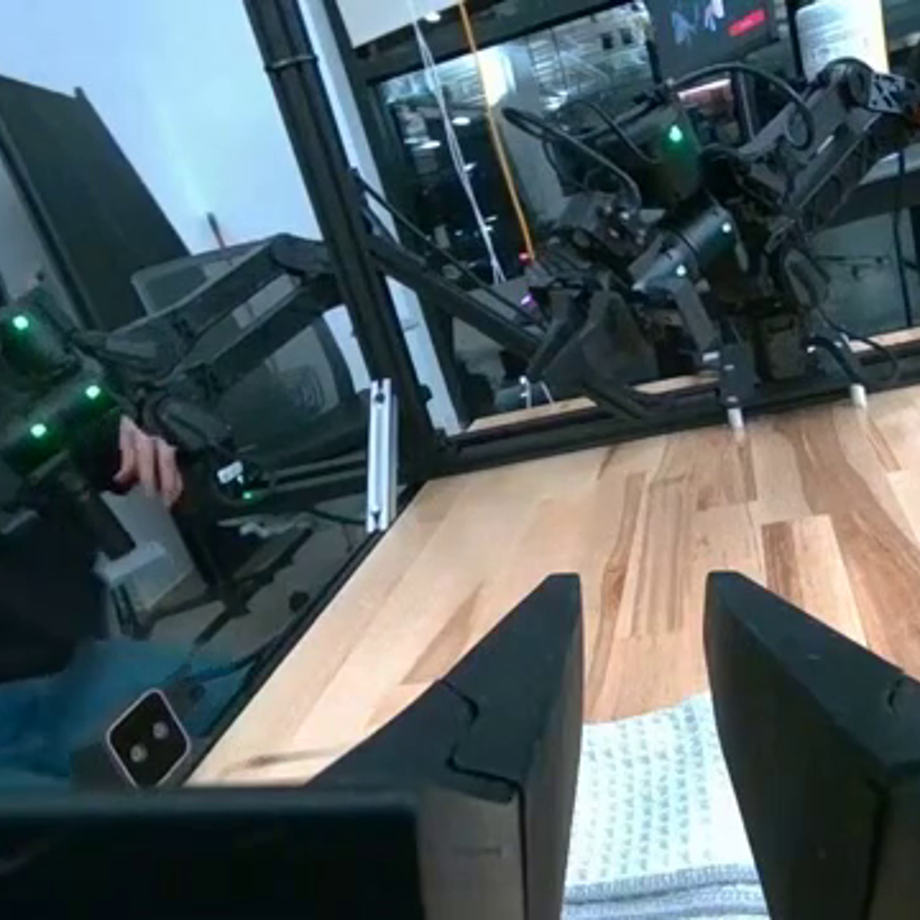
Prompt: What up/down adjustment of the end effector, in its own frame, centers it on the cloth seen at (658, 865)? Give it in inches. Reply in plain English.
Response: The gripper should go 7.1 in down.

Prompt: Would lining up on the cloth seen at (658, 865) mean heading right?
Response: Yep.

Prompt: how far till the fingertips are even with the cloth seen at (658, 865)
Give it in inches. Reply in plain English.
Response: That'd be 5.1 in.

